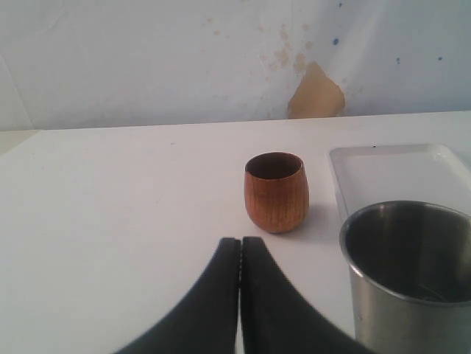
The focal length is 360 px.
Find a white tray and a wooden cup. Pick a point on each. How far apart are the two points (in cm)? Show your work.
White tray: pixel (425, 172), depth ~ 49.3 cm
Wooden cup: pixel (275, 184), depth ~ 37.9 cm
Gap across the image ~ 21.5 cm
Depth gap = 49.3 - 37.9 = 11.4 cm
Straight-line distance = sqrt(gap across the image**2 + depth gap**2) = sqrt(21.5**2 + 11.4**2) = 24.3 cm
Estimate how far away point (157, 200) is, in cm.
50.7
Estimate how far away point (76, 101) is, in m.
0.817
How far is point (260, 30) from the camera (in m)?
0.683
